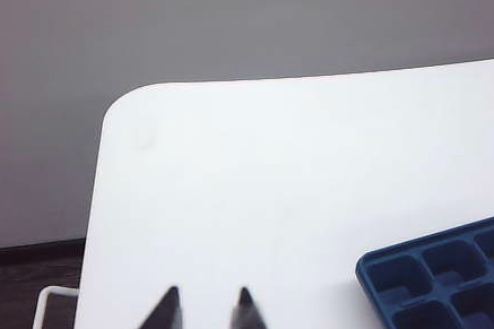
(1) How much further along its pointing direction must the tool tip go to reach the level of the ice cube tray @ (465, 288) in centimetres? No need to be exact. Format: JSON
Solution: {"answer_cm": 13}
(2) Which direction, left or right, aligns the end effector with the ice cube tray? Format: JSON
Solution: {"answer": "right"}
